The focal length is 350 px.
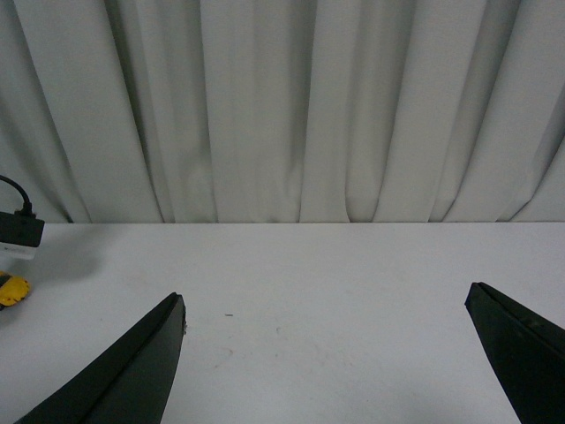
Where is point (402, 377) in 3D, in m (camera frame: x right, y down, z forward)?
(0.121, 0.164, 0.356)

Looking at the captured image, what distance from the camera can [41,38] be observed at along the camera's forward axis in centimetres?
42.7

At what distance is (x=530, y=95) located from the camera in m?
0.460

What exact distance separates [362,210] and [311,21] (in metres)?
0.302

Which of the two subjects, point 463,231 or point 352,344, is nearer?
point 352,344

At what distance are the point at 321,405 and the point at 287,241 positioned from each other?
0.277 metres

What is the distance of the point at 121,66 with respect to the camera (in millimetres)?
467

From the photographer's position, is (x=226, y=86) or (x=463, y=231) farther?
(x=463, y=231)

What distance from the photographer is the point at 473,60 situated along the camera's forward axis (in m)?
0.458

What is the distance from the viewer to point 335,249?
1.803 ft

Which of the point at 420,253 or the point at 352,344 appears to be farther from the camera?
the point at 420,253

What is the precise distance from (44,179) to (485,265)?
702 mm

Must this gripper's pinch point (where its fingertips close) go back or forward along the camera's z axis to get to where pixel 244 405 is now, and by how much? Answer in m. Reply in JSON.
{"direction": "forward", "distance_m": 0.230}

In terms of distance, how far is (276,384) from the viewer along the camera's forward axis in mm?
348

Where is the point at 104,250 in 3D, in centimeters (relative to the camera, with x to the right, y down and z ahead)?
(-27.7, 5.3, 54.4)

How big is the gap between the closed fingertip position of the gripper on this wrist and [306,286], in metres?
0.384

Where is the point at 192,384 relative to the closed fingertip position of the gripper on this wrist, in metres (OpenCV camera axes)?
(-0.097, 0.145, 0.248)

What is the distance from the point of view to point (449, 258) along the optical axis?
20.95 inches

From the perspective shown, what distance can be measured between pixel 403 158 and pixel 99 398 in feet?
1.706

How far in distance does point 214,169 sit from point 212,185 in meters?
0.042

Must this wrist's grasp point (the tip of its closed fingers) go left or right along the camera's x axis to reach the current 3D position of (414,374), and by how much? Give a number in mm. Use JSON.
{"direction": "right", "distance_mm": 127}

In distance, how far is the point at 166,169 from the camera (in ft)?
1.760

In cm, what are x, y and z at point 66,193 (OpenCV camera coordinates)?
(-35.2, -3.6, 56.8)

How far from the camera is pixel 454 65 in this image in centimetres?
44.4

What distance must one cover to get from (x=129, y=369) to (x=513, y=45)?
0.537 m
